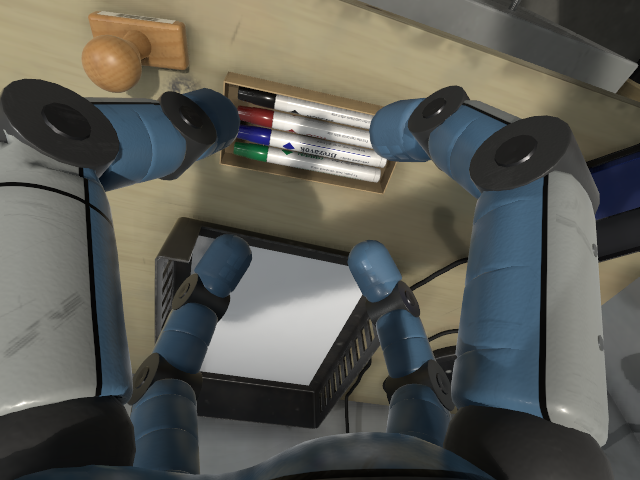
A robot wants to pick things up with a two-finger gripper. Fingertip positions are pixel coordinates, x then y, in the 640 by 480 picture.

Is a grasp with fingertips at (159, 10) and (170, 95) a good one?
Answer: No

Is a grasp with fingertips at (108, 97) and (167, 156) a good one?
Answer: No

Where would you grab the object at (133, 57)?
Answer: [[87, 15], [154, 93]]

